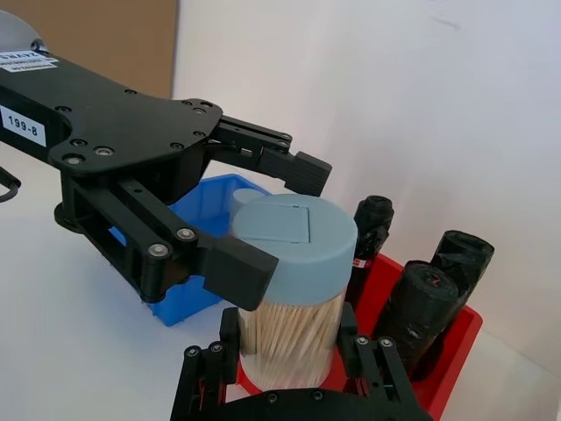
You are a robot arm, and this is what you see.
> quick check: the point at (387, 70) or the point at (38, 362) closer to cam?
the point at (38, 362)
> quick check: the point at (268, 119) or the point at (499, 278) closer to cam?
the point at (499, 278)
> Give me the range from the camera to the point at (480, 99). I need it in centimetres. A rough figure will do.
42 cm
